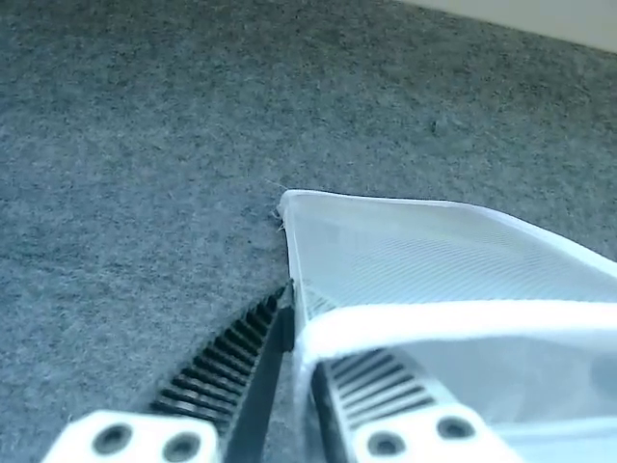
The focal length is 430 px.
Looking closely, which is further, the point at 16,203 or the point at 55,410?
the point at 16,203

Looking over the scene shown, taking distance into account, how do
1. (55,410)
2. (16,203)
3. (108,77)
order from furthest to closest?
(108,77) → (16,203) → (55,410)

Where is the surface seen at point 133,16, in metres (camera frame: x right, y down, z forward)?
(-0.138, -0.168, 0.346)

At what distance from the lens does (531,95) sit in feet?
1.161

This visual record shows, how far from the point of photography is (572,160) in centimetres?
32.6

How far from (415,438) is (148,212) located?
0.242 m

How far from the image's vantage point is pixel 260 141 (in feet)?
0.970

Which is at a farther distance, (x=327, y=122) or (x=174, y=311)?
(x=327, y=122)

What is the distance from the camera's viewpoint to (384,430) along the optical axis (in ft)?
0.248

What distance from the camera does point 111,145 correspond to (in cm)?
29.6

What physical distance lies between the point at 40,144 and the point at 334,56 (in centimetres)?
21.6

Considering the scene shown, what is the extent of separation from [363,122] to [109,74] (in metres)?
0.190

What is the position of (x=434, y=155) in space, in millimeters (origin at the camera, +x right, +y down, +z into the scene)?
(88, -51, 306)

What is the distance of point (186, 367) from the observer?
0.308 ft

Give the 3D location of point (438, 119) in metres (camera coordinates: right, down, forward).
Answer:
(0.096, -0.081, 0.322)

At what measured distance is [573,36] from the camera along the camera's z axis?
366mm

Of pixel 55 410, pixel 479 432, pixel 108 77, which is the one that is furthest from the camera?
pixel 108 77

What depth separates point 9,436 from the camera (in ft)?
0.705

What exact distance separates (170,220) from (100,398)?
10.9 centimetres

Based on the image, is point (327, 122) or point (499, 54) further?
point (499, 54)

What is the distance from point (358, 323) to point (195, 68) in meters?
0.275

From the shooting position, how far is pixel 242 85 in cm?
31.1

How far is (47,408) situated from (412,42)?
13.99 inches
